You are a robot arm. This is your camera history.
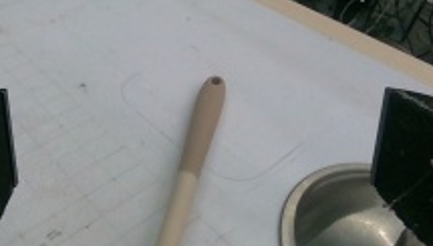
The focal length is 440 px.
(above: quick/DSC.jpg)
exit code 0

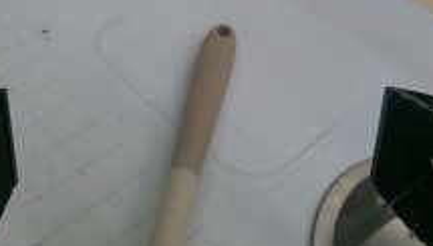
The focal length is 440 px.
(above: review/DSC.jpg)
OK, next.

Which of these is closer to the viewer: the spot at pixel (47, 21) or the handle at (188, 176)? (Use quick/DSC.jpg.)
The handle at (188, 176), I think.
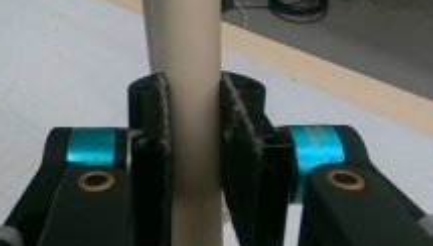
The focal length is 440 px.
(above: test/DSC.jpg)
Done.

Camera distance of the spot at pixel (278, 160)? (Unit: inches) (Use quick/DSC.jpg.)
Somewhere near 13.2 inches.
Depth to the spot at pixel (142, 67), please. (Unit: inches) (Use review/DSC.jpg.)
I'd estimate 10.3 inches.
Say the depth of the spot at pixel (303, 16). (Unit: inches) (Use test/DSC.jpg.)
The spot at pixel (303, 16) sits about 67.3 inches away.
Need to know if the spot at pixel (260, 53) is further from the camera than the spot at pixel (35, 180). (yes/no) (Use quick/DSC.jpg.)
yes
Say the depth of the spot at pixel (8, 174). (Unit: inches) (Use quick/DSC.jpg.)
It's roughly 3.1 inches from the lens.
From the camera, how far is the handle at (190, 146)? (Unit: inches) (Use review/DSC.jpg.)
It's about 8.3 inches away.
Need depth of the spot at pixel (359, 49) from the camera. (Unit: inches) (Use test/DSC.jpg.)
Depth: 62.6 inches.
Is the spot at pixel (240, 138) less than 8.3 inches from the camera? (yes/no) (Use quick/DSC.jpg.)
no
